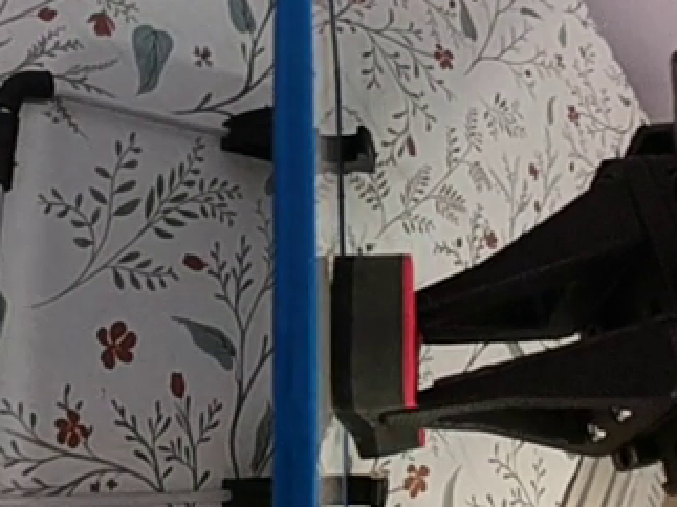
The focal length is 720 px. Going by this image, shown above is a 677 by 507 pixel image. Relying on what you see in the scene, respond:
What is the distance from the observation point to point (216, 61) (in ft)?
1.01

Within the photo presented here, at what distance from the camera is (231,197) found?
29.9cm

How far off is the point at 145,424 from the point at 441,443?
16.6cm

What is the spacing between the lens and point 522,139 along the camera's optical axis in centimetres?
47.3

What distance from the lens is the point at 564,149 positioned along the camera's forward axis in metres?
0.51

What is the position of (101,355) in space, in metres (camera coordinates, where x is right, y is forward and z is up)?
(-0.085, 0.246, -0.038)

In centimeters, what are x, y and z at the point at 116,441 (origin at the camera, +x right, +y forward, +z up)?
(-7.9, 24.3, -6.9)

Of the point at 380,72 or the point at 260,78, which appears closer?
the point at 260,78

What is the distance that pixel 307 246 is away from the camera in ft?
0.30

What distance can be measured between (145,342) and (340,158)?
0.422 feet

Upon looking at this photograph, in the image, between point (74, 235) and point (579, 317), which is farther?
point (74, 235)

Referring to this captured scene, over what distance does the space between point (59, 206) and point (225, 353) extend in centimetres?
8.8

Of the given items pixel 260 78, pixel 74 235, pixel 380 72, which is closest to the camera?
pixel 74 235

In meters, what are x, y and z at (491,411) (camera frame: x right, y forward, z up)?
(0.044, 0.200, -0.046)

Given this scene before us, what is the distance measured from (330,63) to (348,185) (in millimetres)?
65

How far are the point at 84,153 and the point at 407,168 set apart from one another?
0.18 metres

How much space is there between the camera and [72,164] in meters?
0.25

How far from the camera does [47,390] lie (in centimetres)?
23.0

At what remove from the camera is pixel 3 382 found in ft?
0.72

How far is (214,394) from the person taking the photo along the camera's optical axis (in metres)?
0.28

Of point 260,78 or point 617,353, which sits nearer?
point 617,353

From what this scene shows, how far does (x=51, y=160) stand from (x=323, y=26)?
0.17 m

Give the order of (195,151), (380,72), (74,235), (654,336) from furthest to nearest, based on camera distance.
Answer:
(380,72), (195,151), (74,235), (654,336)
